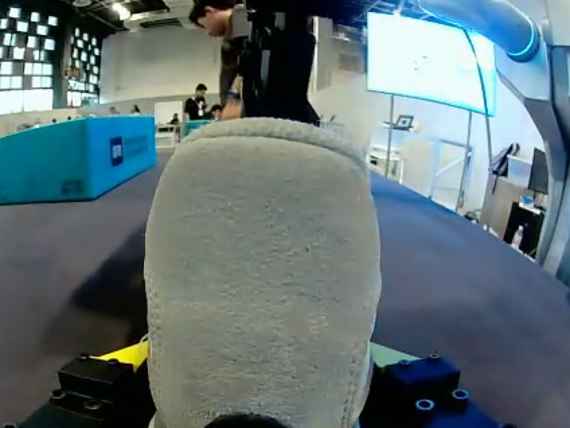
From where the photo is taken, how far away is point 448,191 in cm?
303.2

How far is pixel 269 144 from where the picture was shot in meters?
0.067

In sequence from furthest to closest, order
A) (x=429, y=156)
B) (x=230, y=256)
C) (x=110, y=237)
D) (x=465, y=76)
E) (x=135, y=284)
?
(x=429, y=156) > (x=465, y=76) > (x=110, y=237) > (x=135, y=284) > (x=230, y=256)

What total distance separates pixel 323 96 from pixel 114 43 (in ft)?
18.083

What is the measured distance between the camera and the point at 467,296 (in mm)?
207

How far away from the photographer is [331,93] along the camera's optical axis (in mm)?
5200

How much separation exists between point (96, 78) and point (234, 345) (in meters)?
8.116

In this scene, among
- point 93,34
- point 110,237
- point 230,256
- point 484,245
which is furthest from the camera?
point 93,34

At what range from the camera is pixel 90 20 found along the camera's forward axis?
460.3cm

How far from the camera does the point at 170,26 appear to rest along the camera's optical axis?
18.507 ft

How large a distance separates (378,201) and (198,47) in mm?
7204

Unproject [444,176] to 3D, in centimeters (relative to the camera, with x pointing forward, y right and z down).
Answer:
(305.0, 193.6, -47.3)

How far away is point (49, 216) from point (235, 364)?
42.7cm

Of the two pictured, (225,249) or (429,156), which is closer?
(225,249)

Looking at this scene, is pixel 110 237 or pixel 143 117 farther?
pixel 143 117

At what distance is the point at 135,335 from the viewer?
143 mm

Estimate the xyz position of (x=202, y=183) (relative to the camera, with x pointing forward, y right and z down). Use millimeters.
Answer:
(65, -20, -7)

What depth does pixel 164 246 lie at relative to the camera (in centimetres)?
6.5

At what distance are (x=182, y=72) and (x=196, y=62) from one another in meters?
0.432

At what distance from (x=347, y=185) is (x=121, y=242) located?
0.883 feet

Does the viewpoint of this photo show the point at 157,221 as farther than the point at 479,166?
No

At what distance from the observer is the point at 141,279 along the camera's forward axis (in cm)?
20.4

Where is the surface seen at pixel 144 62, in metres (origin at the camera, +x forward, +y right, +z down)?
(5.830, -3.432, -3.922)
